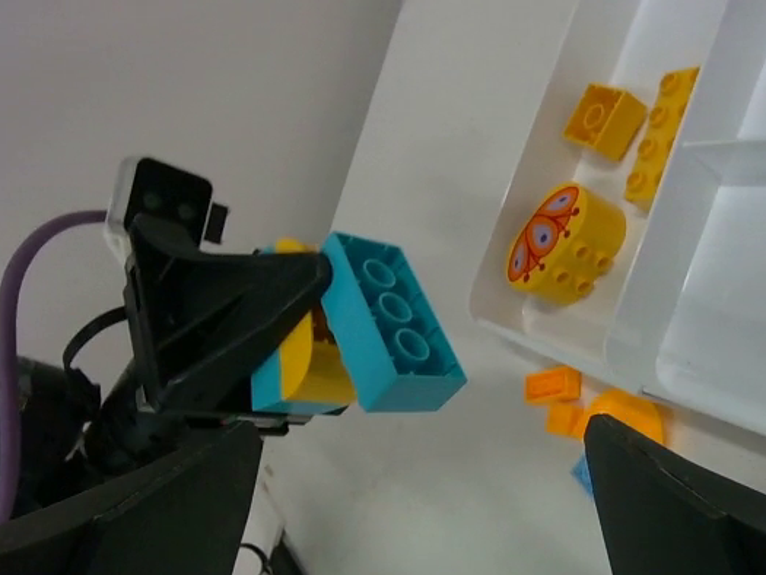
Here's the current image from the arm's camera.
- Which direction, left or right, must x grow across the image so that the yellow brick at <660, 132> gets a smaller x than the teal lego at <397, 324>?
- Left
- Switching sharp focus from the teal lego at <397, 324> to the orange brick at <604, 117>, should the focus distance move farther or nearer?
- Farther
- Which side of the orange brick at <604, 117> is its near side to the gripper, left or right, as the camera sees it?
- Left
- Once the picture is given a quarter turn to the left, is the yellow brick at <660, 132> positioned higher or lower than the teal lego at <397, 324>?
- Higher
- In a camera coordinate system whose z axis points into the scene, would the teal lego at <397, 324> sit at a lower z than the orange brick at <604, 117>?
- Yes
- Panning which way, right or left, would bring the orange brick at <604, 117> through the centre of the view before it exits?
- Right
